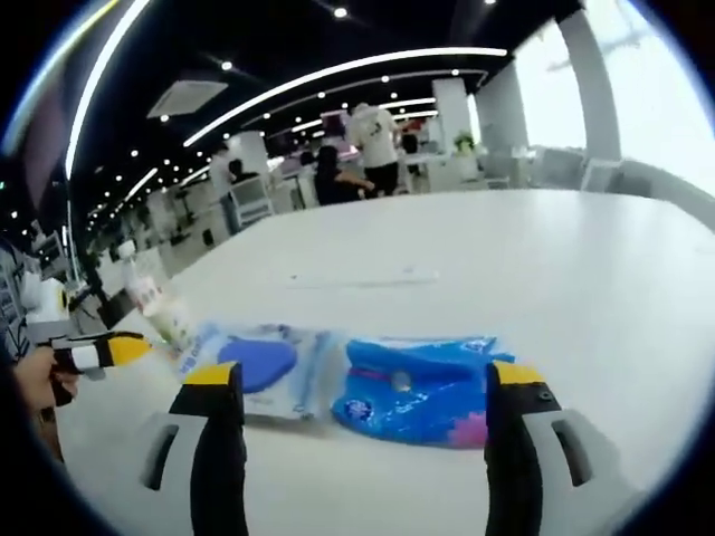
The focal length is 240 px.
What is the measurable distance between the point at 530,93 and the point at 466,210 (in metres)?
3.810

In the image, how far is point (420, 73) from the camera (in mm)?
3512

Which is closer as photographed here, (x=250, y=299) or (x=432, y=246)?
(x=250, y=299)

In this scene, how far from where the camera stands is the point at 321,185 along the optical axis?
7.635 ft

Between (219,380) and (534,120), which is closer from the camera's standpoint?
(219,380)

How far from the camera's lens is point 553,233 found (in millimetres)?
360

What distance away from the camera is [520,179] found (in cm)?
190.7

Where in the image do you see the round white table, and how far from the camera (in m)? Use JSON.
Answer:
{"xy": [503, 257], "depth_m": 0.328}

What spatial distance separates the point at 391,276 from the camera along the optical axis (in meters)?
0.347

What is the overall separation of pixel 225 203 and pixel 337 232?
312.1cm

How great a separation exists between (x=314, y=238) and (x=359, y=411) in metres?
0.483

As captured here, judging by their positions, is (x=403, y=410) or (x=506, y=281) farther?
(x=506, y=281)

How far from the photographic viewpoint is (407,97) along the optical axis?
4.462m

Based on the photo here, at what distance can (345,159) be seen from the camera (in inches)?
109.94

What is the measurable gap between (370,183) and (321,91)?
3.327 metres

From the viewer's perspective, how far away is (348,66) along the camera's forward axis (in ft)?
9.087

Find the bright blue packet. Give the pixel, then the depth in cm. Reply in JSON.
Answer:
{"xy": [419, 392], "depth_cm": 15.4}

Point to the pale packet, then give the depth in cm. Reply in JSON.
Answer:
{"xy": [264, 363], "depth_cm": 21.0}

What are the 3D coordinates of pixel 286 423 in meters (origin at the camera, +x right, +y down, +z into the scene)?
(-0.063, 0.133, 0.157)

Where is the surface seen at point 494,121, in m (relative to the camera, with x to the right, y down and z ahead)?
(2.758, -2.974, 3.720)
